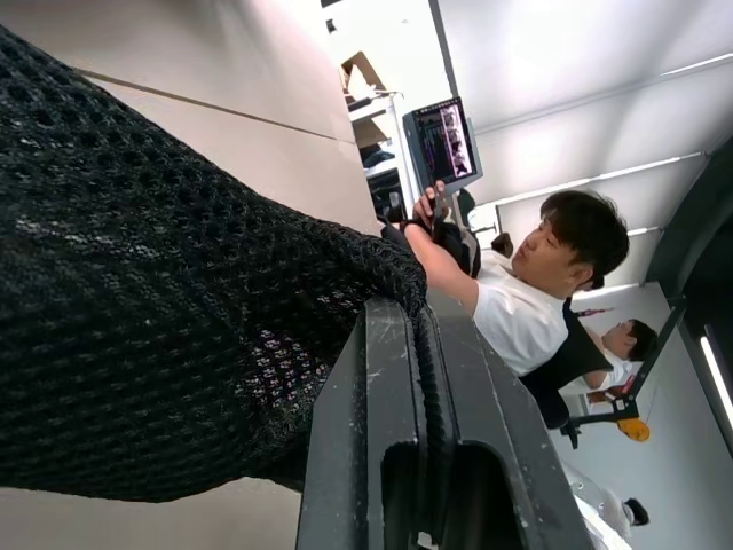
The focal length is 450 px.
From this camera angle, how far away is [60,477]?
9.0 centimetres

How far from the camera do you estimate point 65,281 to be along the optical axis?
0.072 meters

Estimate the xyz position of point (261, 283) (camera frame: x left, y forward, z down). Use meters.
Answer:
(0.022, 0.095, 0.001)

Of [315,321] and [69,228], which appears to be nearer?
[69,228]

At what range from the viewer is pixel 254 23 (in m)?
0.380

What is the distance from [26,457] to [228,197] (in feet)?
0.211

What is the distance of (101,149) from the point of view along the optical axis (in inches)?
3.12

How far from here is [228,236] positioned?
0.092 m

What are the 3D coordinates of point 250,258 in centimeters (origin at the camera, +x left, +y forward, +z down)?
(2.4, 9.4, -0.4)

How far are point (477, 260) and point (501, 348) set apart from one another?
0.701ft

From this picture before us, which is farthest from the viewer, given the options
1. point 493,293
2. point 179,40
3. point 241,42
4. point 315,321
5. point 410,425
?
point 493,293

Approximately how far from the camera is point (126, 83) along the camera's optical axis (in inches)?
8.44

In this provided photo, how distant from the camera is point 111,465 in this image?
87 millimetres

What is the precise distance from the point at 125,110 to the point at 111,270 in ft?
0.104

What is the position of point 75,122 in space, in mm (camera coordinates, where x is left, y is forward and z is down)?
(51, 78, -27)

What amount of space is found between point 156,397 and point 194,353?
0.011m

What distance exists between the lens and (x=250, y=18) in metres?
0.371

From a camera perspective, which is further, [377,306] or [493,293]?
[493,293]

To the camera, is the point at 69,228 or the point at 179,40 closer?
the point at 69,228

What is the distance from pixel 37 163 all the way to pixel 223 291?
0.038 meters

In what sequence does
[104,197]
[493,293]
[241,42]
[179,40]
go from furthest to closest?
1. [493,293]
2. [241,42]
3. [179,40]
4. [104,197]

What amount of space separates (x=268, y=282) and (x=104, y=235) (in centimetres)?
3.2

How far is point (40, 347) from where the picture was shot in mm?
74
